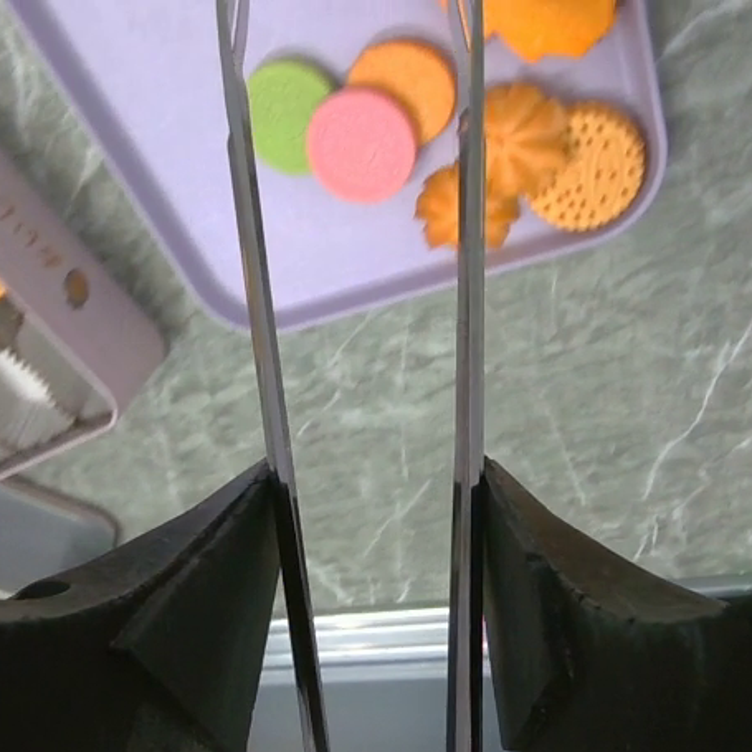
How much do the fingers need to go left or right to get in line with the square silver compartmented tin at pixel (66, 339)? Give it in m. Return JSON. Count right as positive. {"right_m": -0.150}
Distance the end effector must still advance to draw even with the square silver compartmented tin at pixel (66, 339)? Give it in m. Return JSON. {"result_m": 0.128}
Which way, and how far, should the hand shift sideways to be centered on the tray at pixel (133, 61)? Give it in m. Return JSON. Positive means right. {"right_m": -0.106}
